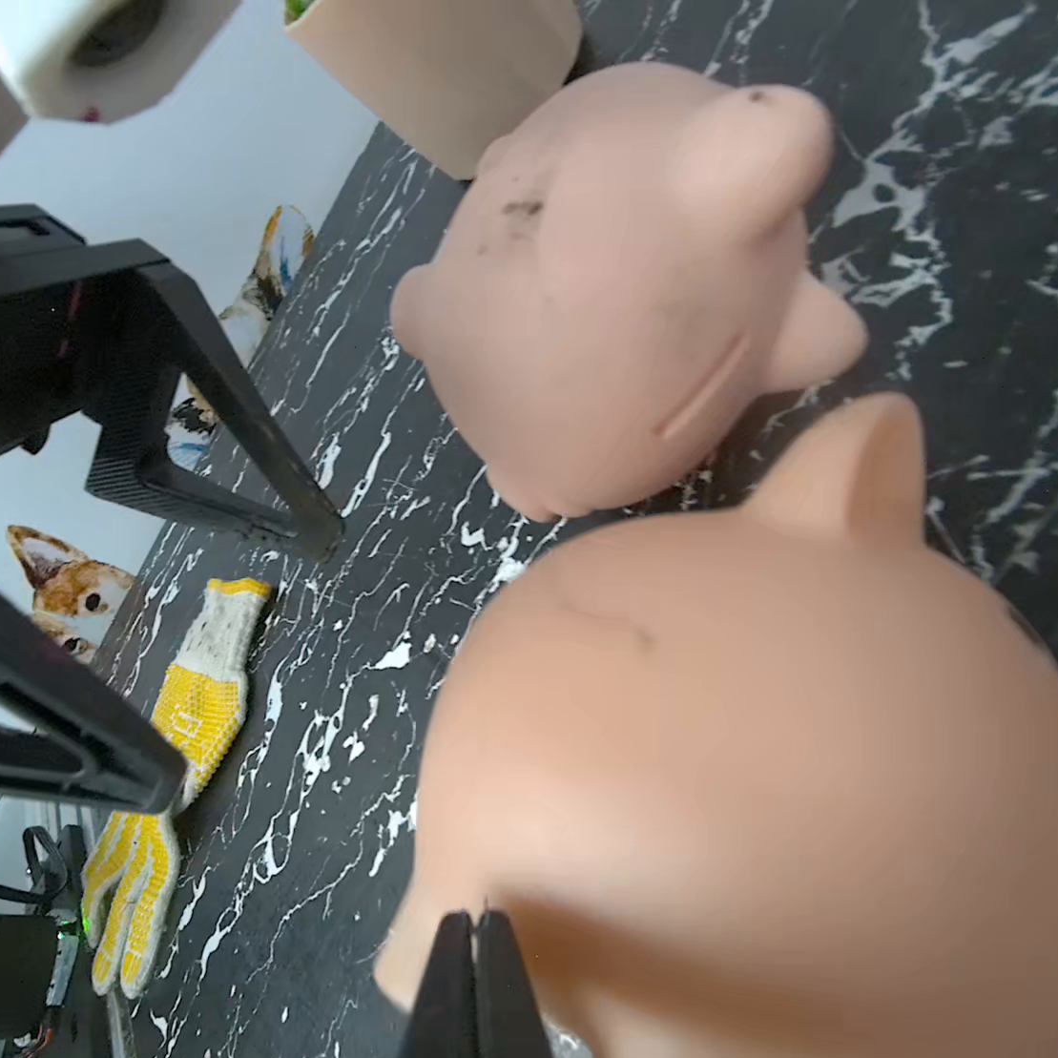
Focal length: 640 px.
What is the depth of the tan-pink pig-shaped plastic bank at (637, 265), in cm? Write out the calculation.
True size ~ 9.3 cm
Edge pixels: (535, 111), (737, 416)
Apparent size = sqrt((737 - 535)**2 + (416 - 111)**2) = 366 px
Distance from the camera = focal length * true size / apparent size = 640 * 9.3 / 366 = 16.3 cm
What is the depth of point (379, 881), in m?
0.251
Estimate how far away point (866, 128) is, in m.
0.219
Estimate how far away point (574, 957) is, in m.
0.083
